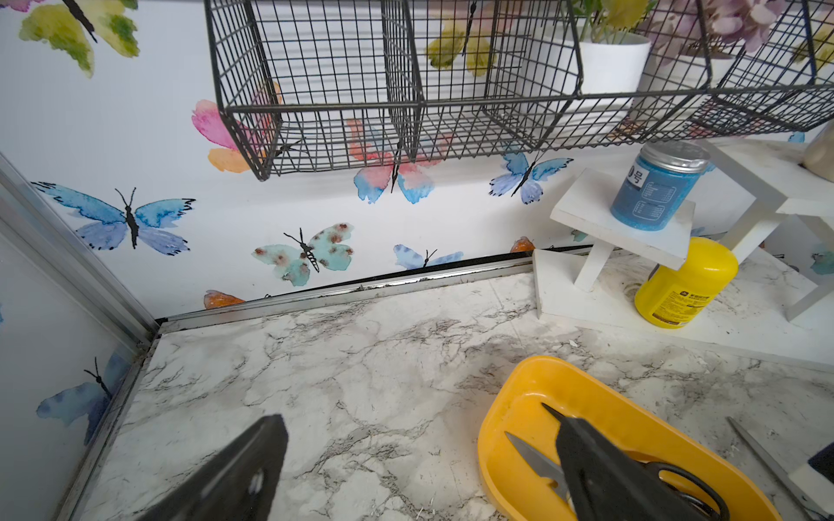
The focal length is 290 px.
Figure out whether the blue jar seen at 670,163 lies left or right of the hand. Answer: right
I'd like to know the vertical offset, gripper frame, from my fingers' line to the blue jar seen at 670,163. Answer in centimeters. A rough figure will do. Digits only. Positive means up. Answer: 4
Going 10 cm along the direction the fingers point: short of the blue jar seen at 670,163 still? (Y/N) Answer: Y.
